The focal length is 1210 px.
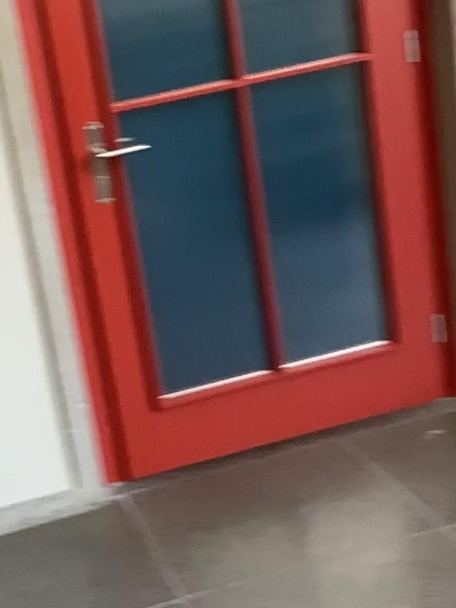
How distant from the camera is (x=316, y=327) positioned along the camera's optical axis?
12.1ft

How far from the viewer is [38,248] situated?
10.7 feet

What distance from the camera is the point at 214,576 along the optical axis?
302 centimetres

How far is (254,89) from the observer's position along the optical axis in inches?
136

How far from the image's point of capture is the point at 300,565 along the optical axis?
302 centimetres

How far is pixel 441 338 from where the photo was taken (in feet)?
12.6

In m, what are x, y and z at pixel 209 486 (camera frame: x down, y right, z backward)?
(0.53, -0.06, -3.52)

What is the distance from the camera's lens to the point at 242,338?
11.9 feet

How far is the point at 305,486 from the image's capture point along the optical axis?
344cm

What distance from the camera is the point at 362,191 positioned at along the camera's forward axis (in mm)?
3652
